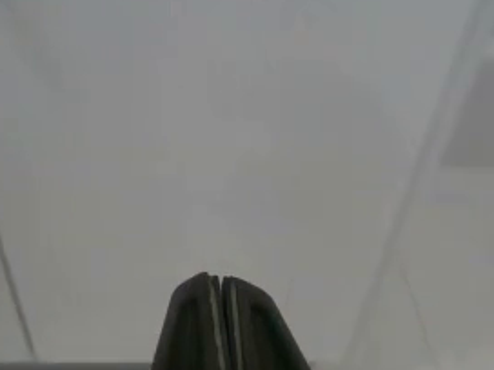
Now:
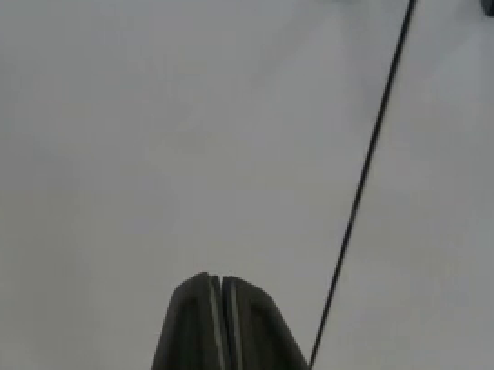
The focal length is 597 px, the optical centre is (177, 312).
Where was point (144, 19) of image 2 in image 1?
out of view
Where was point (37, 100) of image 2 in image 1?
out of view
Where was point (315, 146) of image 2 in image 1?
out of view
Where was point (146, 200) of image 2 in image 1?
out of view
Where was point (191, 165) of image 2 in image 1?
out of view
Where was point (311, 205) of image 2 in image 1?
out of view
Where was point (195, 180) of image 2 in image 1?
out of view
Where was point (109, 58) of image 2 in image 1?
out of view
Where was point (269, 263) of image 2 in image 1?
out of view
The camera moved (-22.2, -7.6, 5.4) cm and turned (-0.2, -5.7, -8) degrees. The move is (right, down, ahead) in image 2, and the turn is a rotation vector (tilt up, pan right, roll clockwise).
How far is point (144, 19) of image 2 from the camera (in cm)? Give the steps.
Same point in image 1: out of view, so can't triangulate
Depth ≈ 36.2 cm
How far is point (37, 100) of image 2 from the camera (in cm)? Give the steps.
Same point in image 1: out of view, so can't triangulate
Depth ≈ 42.0 cm
